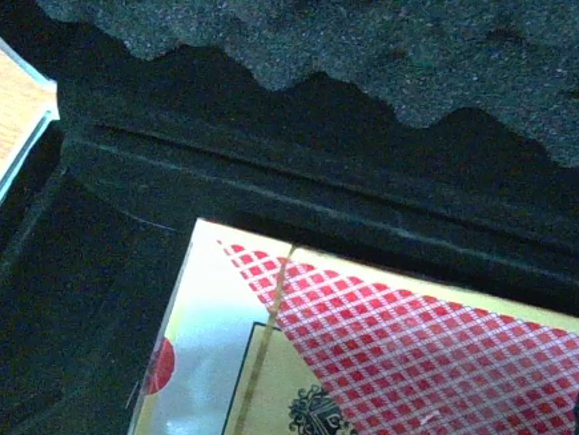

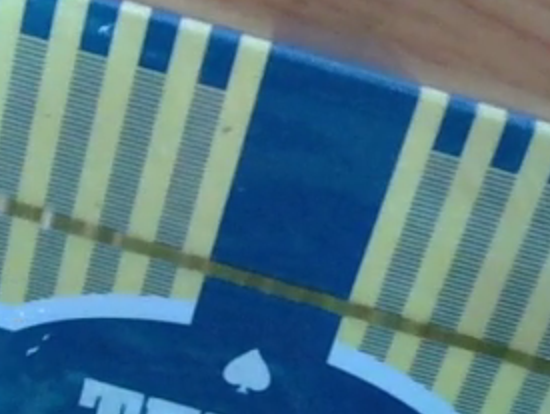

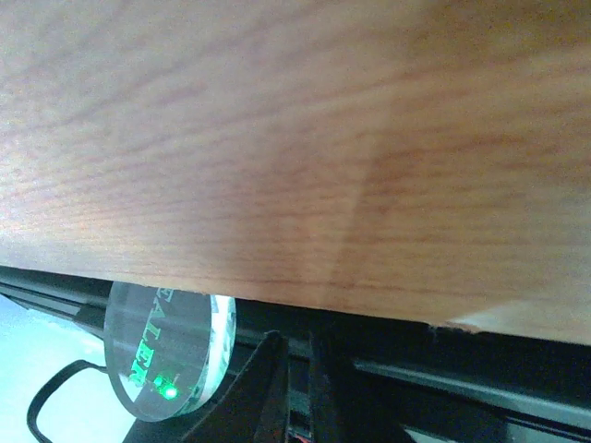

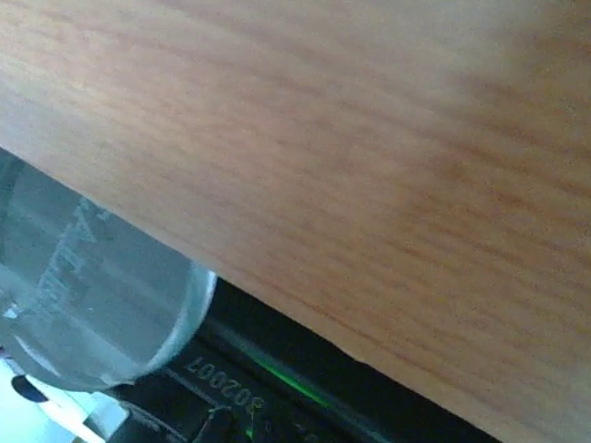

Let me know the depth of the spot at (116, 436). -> About 11.1 cm.
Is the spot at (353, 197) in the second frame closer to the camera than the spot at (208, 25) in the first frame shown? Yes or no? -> Yes.
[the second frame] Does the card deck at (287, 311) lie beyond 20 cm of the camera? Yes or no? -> No.
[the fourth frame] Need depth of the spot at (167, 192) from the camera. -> About 6.7 cm.
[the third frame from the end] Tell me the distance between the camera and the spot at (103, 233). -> About 6.8 cm.
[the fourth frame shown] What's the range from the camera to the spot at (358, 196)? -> About 4.7 cm.
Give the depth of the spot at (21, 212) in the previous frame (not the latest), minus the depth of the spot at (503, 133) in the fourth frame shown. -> 5.9 cm.
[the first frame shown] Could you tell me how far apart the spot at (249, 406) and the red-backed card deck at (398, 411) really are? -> About 2.9 cm.
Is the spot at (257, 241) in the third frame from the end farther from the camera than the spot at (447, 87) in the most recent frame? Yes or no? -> Yes.
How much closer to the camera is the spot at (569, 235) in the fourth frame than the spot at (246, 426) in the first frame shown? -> 6.4 cm.
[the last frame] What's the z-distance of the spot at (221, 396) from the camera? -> About 10.5 cm.
